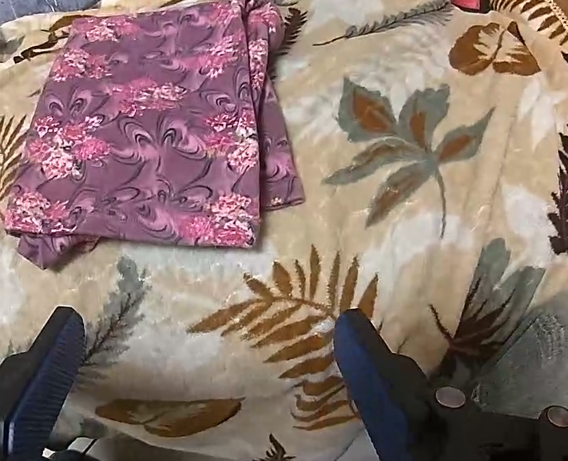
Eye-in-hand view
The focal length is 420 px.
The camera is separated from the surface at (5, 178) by 33.7 cm.
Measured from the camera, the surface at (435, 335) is 26.0 cm away.
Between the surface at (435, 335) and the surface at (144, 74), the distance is 32.2 cm.
